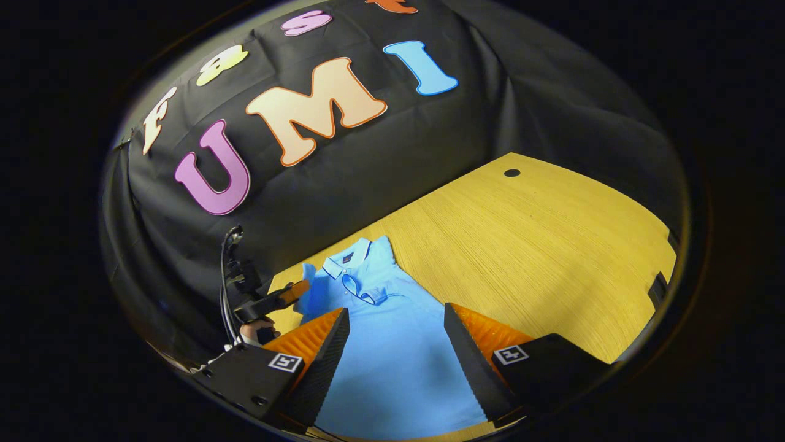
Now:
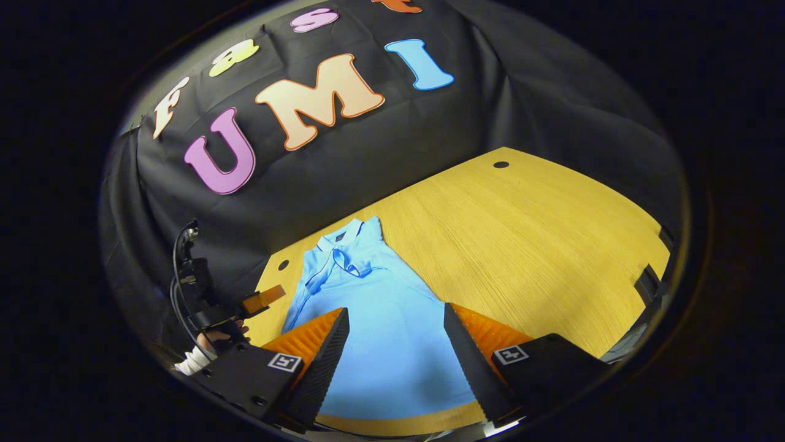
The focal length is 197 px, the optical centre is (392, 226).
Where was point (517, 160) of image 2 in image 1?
[527, 167]
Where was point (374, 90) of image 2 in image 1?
[375, 96]
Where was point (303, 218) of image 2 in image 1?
[305, 237]
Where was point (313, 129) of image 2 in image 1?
[311, 141]
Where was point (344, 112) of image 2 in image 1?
[345, 121]
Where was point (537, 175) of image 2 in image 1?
[550, 184]
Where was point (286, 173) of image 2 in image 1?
[284, 191]
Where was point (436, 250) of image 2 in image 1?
[457, 273]
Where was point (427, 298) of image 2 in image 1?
hidden
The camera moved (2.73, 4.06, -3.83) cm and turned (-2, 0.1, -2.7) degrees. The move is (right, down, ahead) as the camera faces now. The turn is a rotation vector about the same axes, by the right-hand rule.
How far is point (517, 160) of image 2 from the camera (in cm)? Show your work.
In image 1: (527, 167)
Lens distortion: too large to triangulate
Depth by eye ≈ 56.5 cm
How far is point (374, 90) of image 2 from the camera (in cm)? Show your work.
In image 1: (375, 96)
Lens distortion: too large to triangulate
Depth by eye ≈ 49.5 cm
